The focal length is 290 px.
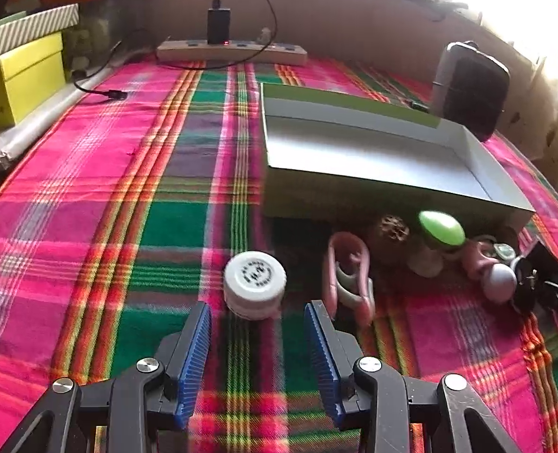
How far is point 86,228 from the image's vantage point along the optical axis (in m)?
0.15

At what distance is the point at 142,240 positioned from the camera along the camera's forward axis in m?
0.15

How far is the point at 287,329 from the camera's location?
130 mm

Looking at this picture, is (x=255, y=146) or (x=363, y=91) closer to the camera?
(x=255, y=146)

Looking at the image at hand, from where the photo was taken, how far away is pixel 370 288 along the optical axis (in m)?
0.13

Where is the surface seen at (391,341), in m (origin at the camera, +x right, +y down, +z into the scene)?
(0.057, 0.057, 0.131)

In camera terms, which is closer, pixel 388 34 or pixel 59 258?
pixel 59 258

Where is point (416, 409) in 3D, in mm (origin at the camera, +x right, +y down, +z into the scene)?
(39, 50, 63)

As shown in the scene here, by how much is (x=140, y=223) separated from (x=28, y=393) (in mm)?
116

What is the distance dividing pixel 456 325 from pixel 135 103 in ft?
1.14

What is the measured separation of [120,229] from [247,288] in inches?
3.58

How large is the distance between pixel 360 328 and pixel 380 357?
0.02 meters

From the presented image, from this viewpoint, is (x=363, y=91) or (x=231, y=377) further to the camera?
(x=363, y=91)

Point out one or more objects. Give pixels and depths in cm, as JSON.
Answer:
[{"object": "white ball", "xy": [499, 279], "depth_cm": 14.6}, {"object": "box", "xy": [376, 149], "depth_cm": 26.2}, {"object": "brown nut", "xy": [392, 227], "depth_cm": 15.0}, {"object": "pink clip", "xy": [347, 275], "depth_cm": 14.1}, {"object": "plaid cloth", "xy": [144, 215], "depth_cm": 16.5}, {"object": "white jar", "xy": [254, 285], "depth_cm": 12.2}]

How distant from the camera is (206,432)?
0.298 ft

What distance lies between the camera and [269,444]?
92mm

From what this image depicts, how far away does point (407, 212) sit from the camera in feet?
0.58

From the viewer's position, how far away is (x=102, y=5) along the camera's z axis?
331 millimetres
